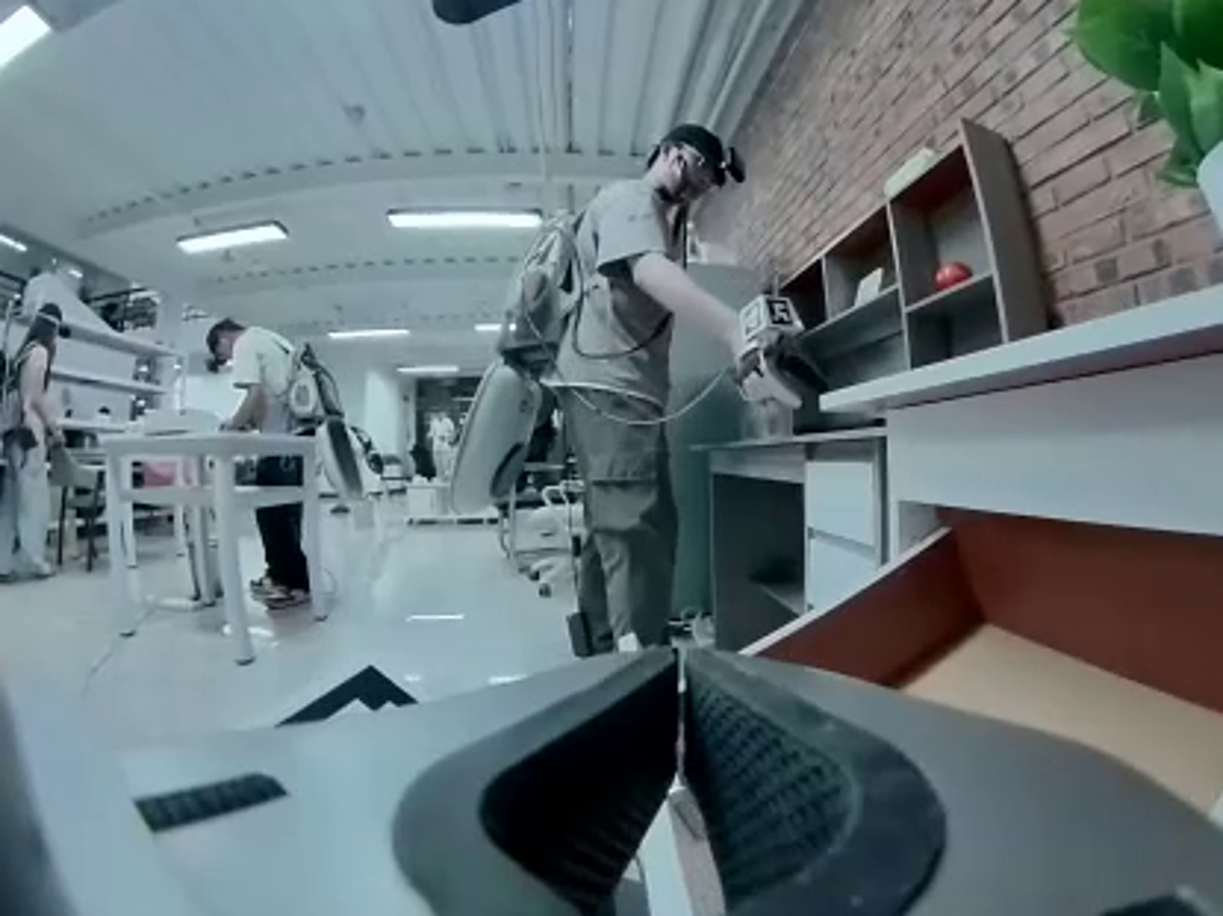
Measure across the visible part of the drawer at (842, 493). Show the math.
Real size ≈ 12.4 cm
Edges: (842, 460), (842, 537)
Size in the image = 537 - 460 = 77 px
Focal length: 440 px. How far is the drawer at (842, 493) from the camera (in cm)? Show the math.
Distance from the camera = focal length × real size / size in the image = 440 × 12.4 / 77 = 70.9 cm
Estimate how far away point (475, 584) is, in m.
2.297
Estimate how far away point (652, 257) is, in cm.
93.6
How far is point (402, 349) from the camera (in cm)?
419.1
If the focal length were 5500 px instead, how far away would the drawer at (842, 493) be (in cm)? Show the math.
Distance from the camera = focal length × real size / size in the image = 5500 × 12.4 / 77 = 885.7 cm
